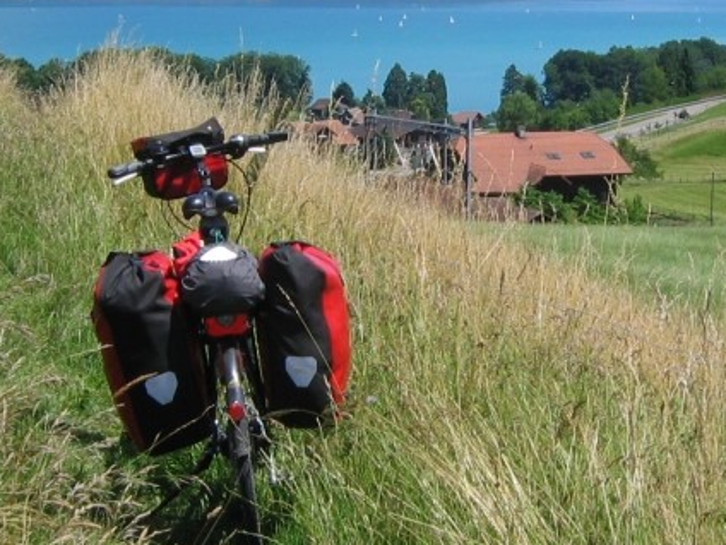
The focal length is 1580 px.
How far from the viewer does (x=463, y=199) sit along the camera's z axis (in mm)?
8571

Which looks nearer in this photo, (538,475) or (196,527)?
(538,475)

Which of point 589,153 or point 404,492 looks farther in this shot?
point 589,153

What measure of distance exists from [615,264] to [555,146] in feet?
72.9

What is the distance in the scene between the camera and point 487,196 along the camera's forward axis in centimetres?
1070

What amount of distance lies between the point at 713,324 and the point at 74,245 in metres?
3.47

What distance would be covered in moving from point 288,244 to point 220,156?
20.5 inches

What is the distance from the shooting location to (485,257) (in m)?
6.59

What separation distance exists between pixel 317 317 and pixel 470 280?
4.39 feet

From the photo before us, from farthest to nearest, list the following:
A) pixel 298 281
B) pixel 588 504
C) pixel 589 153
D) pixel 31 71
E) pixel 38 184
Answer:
pixel 589 153, pixel 31 71, pixel 38 184, pixel 298 281, pixel 588 504

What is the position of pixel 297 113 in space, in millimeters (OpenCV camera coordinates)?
(-430, -1041, 10438)

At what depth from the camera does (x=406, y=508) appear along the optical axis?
4448 mm

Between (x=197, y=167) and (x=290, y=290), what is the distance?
0.67m

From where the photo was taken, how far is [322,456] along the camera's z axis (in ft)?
16.4

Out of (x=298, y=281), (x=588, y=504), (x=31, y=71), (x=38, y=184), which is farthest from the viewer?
(x=31, y=71)

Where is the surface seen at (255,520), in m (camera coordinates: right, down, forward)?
(-0.32, 0.74, 4.81)

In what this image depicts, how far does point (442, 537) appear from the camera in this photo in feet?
13.6

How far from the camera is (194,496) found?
5236mm

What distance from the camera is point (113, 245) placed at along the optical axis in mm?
7969

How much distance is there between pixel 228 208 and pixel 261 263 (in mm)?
399

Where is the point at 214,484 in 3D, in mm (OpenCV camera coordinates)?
(-498, 715, 5416)

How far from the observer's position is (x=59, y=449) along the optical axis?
12.9 ft

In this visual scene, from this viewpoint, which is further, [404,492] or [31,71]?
[31,71]
